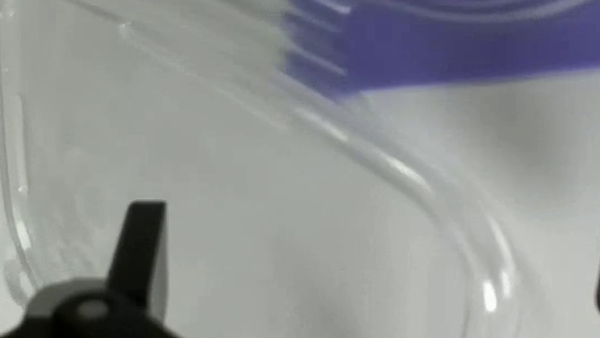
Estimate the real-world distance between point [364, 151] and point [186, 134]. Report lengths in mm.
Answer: Around 62 mm.
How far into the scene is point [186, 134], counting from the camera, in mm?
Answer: Around 249 mm.
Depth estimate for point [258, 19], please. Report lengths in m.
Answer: Around 0.224 m.
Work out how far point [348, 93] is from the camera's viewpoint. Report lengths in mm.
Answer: Around 213 mm.
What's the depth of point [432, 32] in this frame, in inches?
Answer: Around 7.7 in.
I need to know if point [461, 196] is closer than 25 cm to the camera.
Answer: Yes.
